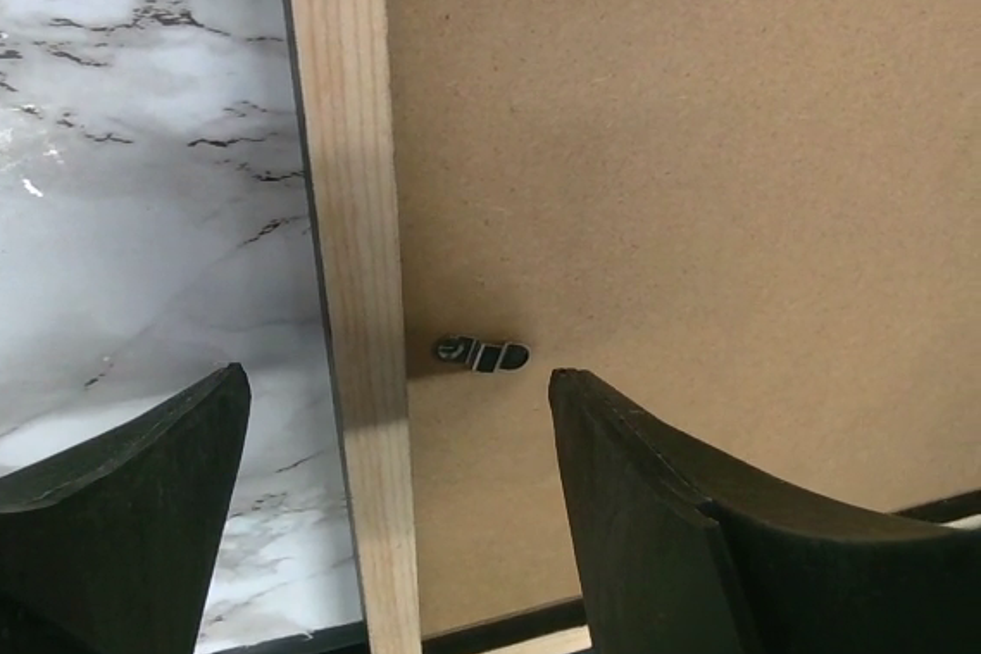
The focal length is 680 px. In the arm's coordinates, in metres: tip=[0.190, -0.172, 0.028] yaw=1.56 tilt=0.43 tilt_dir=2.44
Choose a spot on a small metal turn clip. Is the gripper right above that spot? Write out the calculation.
Small metal turn clip: at (488, 358)
Spot straight below the gripper: (405, 386)
Error right in the picture ~ 0.022 m
Error up in the picture ~ 0.000 m
Picture right, in the arm's axes = (cos(yaw), sin(yaw)) = (cos(1.56), sin(1.56)) = (0.011, 1.000)
Picture up, in the arm's axes = (-sin(yaw), cos(yaw)) = (-1.000, 0.011)
Move = error right * picture right + error up * picture up = 0.022 * (0.011, 1.000) + 0.000 * (-1.000, 0.011) = (0.000, 0.022) m
Target = tip + move = (0.190, -0.172) + (0.000, 0.022) = (0.190, -0.150) m
Distance to move = sqrt(0.000**2 + 0.022**2) = 0.022 m
Lined up (within 0.02 m)? 0.022 >= 0.02, so no
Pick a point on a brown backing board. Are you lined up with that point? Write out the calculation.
Brown backing board: at (688, 107)
Spot straight below the gripper: (405, 386)
Error right in the picture ~ 0.064 m
Error up in the picture ~ 0.055 m
Picture right, in the arm's axes = (cos(yaw), sin(yaw)) = (cos(1.56), sin(1.56)) = (0.011, 1.000)
Picture up, in the arm's axes = (-sin(yaw), cos(yaw)) = (-1.000, 0.011)
Move = error right * picture right + error up * picture up = 0.064 * (0.011, 1.000) + 0.055 * (-1.000, 0.011) = (-0.054, 0.065) m
Target = tip + move = (0.190, -0.172) + (-0.054, 0.065) = (0.136, -0.107) m
Distance to move = sqrt((-0.054)**2 + 0.065**2) = 0.085 m
Lined up (within 0.02 m)? 0.085 >= 0.02, so no
